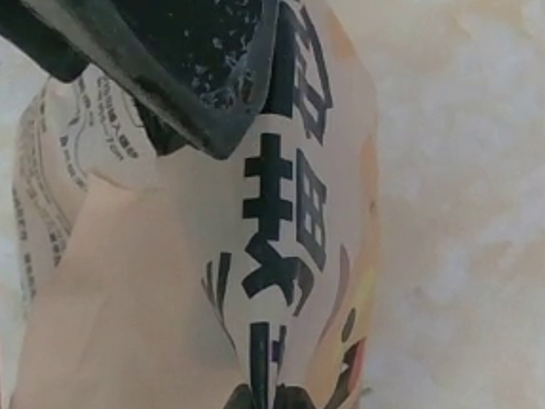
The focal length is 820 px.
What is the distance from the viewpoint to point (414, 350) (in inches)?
12.42

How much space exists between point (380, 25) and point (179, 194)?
189mm

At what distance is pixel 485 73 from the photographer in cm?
34.4

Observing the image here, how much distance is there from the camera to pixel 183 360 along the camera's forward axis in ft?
0.544

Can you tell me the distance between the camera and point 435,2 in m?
0.344

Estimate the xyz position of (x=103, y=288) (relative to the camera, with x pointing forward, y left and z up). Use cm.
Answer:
(18.8, 3.8, -1.9)

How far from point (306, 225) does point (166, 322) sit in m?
0.047

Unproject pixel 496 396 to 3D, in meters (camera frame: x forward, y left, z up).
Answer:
(0.320, -0.090, -0.077)

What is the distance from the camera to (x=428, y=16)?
0.342 metres

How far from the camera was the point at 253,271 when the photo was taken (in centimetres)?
13.3

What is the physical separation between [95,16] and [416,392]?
257 mm

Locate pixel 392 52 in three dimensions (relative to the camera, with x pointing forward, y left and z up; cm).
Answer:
(33.5, -4.8, 6.0)

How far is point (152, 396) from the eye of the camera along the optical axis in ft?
0.553

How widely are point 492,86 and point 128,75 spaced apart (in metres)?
0.271

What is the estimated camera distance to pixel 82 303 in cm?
19.0

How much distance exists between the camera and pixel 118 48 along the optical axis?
0.091 m
